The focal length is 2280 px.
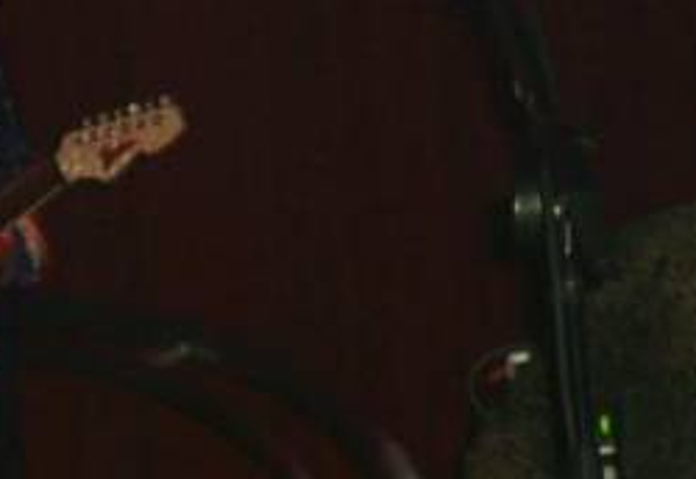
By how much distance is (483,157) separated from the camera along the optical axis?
188 inches

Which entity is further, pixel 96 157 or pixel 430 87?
pixel 430 87

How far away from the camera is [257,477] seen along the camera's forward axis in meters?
4.73

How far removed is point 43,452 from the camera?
4.68 meters

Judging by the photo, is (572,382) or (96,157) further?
(96,157)

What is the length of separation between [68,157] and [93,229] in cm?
99

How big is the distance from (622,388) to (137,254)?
1.80 metres

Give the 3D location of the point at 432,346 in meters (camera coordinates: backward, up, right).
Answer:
(-4.75, -0.22, 0.18)

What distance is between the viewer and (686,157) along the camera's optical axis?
15.6 ft

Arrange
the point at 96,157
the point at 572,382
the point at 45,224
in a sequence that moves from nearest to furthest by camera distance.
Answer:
the point at 572,382 → the point at 96,157 → the point at 45,224

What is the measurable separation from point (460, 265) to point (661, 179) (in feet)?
1.50

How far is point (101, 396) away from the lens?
185 inches

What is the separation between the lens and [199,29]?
15.5 feet

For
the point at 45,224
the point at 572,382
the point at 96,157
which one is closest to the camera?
the point at 572,382

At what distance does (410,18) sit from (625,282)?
177 cm

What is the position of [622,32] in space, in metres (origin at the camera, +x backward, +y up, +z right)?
(-4.77, 0.44, 0.58)

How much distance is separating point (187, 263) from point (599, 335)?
175 centimetres

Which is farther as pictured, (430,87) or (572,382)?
(430,87)

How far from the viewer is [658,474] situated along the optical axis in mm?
3150

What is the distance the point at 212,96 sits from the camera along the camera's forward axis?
15.5ft

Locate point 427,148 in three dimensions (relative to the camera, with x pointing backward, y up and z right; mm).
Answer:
(-4760, 189, 166)

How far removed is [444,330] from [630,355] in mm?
1678

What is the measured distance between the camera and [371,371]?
186 inches
